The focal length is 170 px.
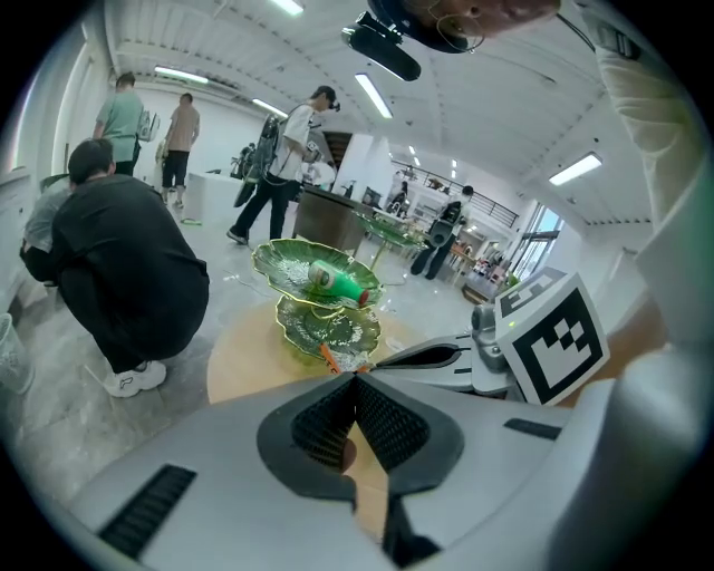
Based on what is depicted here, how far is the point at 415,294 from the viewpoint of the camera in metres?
2.107

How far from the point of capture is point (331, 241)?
184.0 centimetres

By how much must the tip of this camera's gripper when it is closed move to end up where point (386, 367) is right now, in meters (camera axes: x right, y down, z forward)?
(0.026, 0.029, 0.055)

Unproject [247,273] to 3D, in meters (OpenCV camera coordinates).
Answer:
(-0.844, -0.114, 1.203)

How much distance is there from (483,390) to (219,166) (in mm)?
5269

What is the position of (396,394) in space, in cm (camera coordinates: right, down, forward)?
(2.0, 5.1, 7.2)

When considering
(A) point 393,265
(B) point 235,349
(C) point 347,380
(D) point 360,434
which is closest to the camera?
(C) point 347,380

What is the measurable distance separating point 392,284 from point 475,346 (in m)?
1.995

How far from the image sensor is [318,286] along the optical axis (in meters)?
0.236

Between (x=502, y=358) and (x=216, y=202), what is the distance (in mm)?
2737

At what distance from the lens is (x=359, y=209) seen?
1696 mm

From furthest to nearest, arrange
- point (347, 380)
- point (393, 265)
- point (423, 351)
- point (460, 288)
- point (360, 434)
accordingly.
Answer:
point (460, 288) → point (393, 265) → point (360, 434) → point (423, 351) → point (347, 380)

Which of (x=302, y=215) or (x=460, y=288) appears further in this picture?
(x=460, y=288)

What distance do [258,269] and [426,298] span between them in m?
2.255

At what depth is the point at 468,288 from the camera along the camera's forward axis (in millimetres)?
3165

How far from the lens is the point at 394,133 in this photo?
2946 mm

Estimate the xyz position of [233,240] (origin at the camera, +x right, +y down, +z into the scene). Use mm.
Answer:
(-1303, -520, 1569)

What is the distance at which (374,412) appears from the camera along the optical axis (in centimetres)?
7.6

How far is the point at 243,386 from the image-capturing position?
214mm

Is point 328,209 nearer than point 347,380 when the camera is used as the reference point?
No

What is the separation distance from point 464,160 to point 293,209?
3.981 meters

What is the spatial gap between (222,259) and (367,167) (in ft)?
12.836

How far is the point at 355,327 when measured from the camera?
16.30 inches

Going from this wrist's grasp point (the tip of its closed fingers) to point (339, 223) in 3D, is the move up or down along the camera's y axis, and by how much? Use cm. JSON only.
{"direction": "up", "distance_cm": 75.0}

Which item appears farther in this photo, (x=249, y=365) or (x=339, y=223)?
(x=339, y=223)

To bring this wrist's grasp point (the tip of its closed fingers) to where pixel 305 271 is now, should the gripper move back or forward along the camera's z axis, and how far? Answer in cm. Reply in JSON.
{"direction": "forward", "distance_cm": 16.2}

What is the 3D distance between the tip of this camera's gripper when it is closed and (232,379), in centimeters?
24.3
